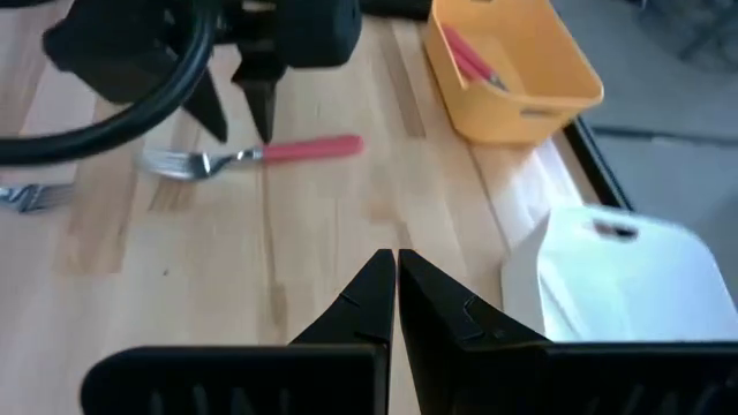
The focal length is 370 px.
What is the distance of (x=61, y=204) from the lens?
26.9cm

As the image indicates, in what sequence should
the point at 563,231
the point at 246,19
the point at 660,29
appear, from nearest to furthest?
the point at 246,19
the point at 563,231
the point at 660,29

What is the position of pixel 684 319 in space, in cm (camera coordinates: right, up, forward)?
(24.5, -9.0, 28.5)

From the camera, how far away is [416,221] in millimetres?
333

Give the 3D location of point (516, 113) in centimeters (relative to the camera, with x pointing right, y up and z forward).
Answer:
(14.2, 8.6, 35.5)

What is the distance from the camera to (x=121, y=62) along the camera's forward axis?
0.156 m

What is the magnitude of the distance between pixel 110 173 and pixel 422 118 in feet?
0.961

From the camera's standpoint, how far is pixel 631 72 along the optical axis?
7.441 feet

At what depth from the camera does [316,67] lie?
0.200m

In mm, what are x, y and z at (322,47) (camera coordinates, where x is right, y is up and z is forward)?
(-23, 80, 190)

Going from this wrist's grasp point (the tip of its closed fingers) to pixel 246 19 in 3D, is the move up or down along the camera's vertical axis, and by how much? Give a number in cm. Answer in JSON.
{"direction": "up", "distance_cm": 12.4}

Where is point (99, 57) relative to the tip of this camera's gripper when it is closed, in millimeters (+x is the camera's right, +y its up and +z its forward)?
(-123, 80, 46)

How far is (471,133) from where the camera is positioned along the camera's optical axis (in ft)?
1.272

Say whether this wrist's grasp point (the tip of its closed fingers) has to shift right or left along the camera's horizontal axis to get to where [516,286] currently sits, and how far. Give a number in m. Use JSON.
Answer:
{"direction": "right", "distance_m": 0.107}

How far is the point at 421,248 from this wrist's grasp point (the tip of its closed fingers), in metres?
0.215

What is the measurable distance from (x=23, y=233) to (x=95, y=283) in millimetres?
63

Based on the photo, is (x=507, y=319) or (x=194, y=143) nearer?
(x=507, y=319)

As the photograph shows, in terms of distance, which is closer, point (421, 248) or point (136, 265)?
point (136, 265)

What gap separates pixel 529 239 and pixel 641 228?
8.8 cm

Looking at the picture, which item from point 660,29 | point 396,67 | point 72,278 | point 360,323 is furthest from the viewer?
point 660,29

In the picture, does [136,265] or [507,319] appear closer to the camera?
[507,319]

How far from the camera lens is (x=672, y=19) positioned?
277.7 cm

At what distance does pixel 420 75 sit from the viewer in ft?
1.447

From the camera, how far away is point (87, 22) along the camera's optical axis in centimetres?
15.9

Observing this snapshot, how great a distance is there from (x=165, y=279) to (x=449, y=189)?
25.1 cm

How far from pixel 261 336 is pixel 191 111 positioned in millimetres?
161

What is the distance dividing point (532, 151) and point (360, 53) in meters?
0.227
